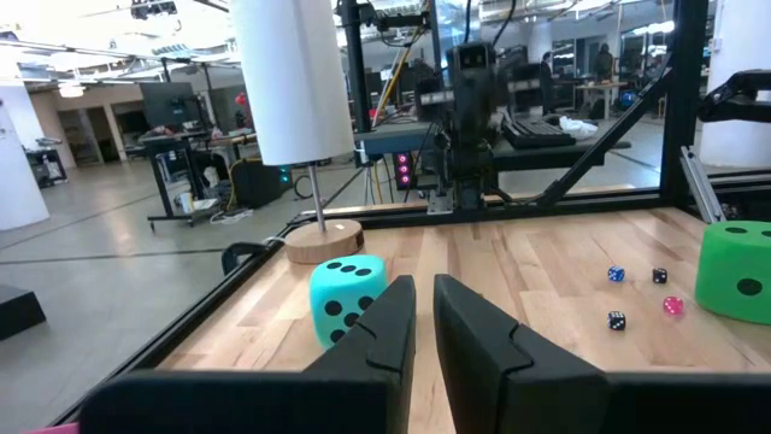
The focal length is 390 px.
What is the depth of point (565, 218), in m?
0.71
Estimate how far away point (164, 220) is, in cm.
391.5
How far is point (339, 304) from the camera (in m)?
0.38
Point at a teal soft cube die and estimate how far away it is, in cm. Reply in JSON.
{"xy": [349, 279], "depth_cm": 39.2}
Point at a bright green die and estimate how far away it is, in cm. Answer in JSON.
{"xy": [735, 261], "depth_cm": 36.8}
